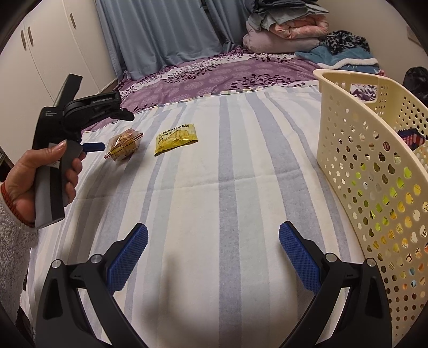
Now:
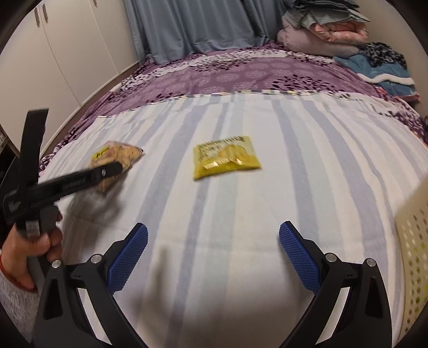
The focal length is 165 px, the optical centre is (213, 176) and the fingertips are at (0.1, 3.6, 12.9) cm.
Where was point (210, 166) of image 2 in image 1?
[164, 145]
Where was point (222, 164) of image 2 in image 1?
[171, 142]
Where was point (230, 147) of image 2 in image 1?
[178, 131]
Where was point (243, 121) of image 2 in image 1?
[193, 115]
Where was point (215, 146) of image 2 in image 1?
[168, 132]
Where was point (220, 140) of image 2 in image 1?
[172, 129]
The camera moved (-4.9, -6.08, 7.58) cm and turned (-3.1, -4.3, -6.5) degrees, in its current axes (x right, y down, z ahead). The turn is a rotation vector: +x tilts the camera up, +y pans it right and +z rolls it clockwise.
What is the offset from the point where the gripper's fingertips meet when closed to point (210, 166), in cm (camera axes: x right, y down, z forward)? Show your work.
Same point in image 1: (164, 145)
Lens distortion: too large to triangulate
Depth ≈ 17.8 cm
Right of the camera = (x − centre x) × depth ÷ focal length = (210 − 213) × 17.8 ÷ 165 = -0.3 cm
Down from the camera = (y − centre y) × depth ÷ focal length = (166 − 176) × 17.8 ÷ 165 = -1.1 cm
Offset = (right, down, depth) − fingertips = (-0.3, -1.1, 17.8) − (0.1, 3.6, 12.9) = (-0.4, -4.7, 4.9) cm
Between the fingers? no
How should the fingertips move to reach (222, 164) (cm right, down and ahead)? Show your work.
Same point in image 1: (171, 142)
Lens distortion: small
With the camera's turn undone = (171, 142) rotated by (3.1, 4.3, 6.5) degrees = (188, 129)
Parallax in y = 129 − 164 = -35 px
Pixels from centre = 129 − 176 = -47 px
Depth = (focal length × move down − pixels from centre × move ahead) ÷ parallax = (165 × (-6.08) − (-47) × 7.58) ÷ (-35) = (-1003.2 − (-356.26)) ÷ (-35) = -646.94 ÷ (-35) = 18.5 cm
Right of the camera = (x − centre x) × depth ÷ focal length = (222 − 213) × 18.5 ÷ 165 = 1.0 cm
Down from the camera = (y − centre y) × depth ÷ focal length = (164 − 176) × 18.5 ÷ 165 = -1.3 cm
Offset = (right, down, depth) − fingertips = (1.0, -1.3, 18.5) − (0.1, 3.6, 12.9) = (0.9, -4.9, 5.6) cm
Between the fingers? no
